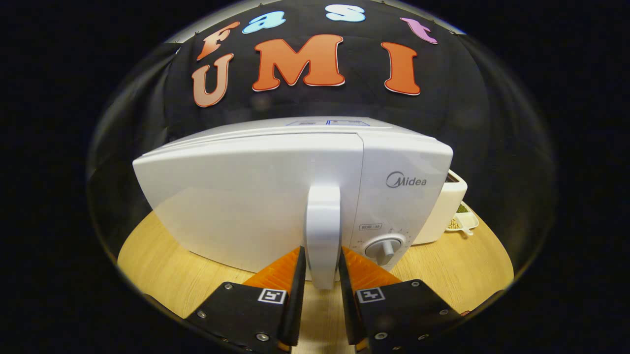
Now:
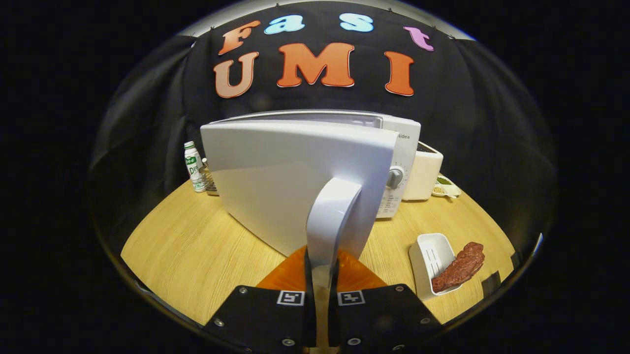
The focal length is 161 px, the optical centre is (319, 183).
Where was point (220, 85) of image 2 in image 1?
[197, 93]
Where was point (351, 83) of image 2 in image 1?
[341, 81]
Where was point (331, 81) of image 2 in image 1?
[316, 80]
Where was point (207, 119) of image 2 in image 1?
[189, 130]
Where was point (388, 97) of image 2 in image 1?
[388, 97]
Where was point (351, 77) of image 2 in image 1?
[341, 74]
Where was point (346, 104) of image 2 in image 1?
[336, 108]
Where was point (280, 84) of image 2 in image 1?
[256, 88]
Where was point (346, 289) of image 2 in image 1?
on the gripper
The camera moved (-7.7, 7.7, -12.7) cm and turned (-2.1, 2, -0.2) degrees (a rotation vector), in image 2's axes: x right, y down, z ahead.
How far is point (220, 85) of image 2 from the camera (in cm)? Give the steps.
Match in image 1: (197, 93)
Lens distortion: too large to triangulate
Depth ≈ 57.7 cm
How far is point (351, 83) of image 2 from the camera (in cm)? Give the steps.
Match in image 1: (341, 81)
Lens distortion: too large to triangulate
Depth ≈ 56.4 cm
